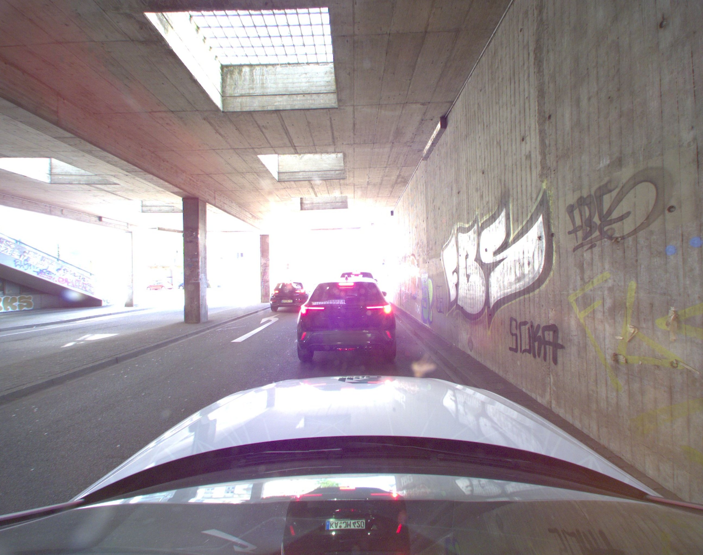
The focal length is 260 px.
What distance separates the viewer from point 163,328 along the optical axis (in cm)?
766

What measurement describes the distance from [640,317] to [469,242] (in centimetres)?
294

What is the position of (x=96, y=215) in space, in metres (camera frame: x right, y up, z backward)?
(-13.03, 3.00, -13.19)

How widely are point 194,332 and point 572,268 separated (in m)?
8.16

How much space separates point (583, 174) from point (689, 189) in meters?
0.81

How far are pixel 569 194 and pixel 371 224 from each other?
1436 cm

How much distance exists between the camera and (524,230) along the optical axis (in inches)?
125

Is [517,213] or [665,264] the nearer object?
[665,264]

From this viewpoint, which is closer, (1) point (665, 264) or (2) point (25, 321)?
(1) point (665, 264)

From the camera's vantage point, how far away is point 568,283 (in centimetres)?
254

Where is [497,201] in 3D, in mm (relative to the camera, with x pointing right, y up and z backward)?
(2011, 1039, -3737)

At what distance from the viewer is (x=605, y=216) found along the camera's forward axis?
84.8 inches

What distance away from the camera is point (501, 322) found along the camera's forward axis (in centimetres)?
372

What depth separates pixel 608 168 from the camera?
2.13 meters

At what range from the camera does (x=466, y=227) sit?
4.77m

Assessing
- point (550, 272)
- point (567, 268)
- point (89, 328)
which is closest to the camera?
point (567, 268)

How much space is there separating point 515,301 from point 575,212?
130 centimetres

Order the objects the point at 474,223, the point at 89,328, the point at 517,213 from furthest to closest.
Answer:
the point at 89,328 → the point at 474,223 → the point at 517,213

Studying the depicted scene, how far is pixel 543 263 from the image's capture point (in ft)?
9.31

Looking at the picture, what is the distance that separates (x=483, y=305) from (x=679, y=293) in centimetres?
255

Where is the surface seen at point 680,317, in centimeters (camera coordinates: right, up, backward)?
(206, -26, -167)

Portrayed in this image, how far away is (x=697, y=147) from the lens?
1577 mm

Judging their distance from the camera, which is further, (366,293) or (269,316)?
(269,316)
